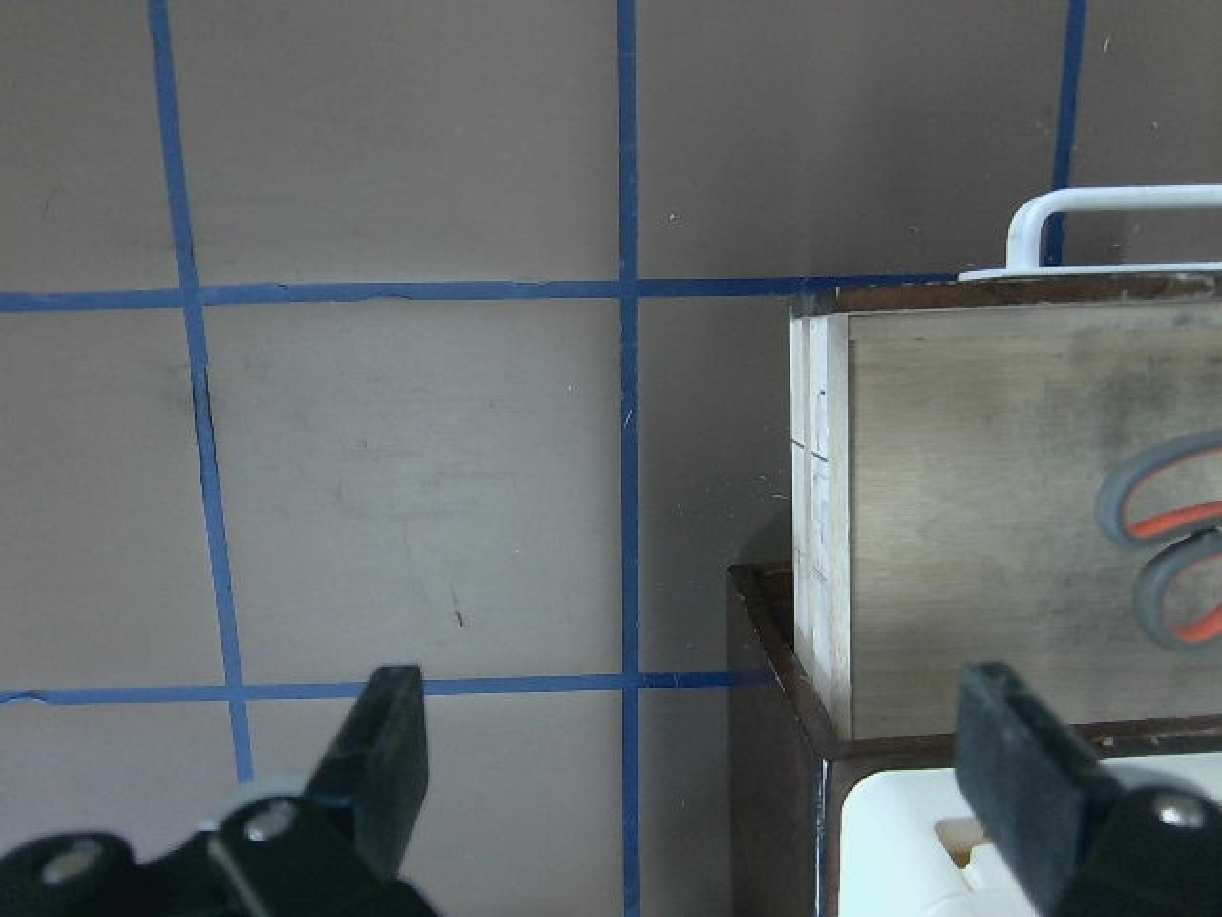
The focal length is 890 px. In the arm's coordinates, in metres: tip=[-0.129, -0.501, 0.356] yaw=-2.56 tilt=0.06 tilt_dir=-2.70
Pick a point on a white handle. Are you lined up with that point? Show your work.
White handle: pixel (1028, 220)
Where the gripper would land: (624, 392)
Gap right in the picture ≈ 0.154 m
Gap up in the picture ≈ 0.084 m
Picture right, in the arm's axes = (cos(yaw), sin(yaw)) = (cos(-2.56), sin(-2.56)) = (-0.836, -0.549)
Picture up, in the arm's axes = (-sin(yaw), cos(yaw)) = (0.549, -0.836)
Move = gap right * picture right + gap up * picture up = 0.154 * (-0.836, -0.549) + 0.084 * (0.549, -0.836) = (-0.083, -0.155) m
New position = tip + move = (-0.129, -0.501) + (-0.083, -0.155) = (-0.212, -0.656) m
Distance to move = sqrt((-0.083)^2 + (-0.155)^2) = 0.176 m
Lined up (within 0.02 m)? 0.176 >= 0.02, so no
